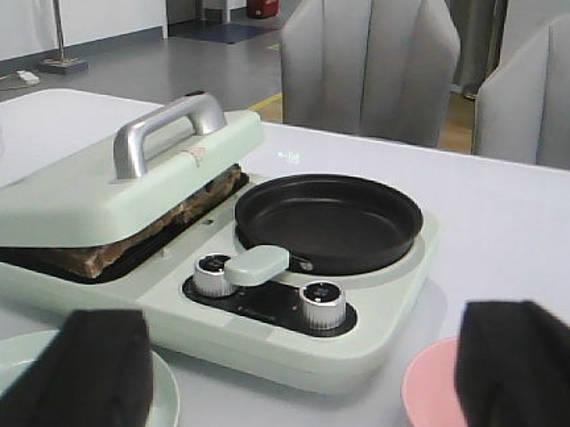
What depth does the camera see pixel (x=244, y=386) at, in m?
Roughly 0.475 m

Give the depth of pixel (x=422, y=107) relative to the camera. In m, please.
Roughly 1.735 m

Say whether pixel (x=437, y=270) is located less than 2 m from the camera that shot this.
Yes

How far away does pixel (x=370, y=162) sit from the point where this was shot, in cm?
Roughly 88.4 cm

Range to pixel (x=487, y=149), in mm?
Roughly 1256 mm

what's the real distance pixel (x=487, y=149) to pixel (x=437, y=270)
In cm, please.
Roughly 69.6 cm

